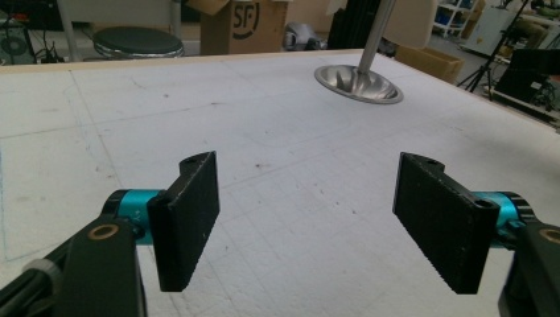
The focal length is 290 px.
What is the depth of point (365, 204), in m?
0.239
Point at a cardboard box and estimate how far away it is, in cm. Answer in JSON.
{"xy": [242, 23], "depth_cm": 170.3}
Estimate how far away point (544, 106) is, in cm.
258.7
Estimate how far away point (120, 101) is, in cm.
30.3
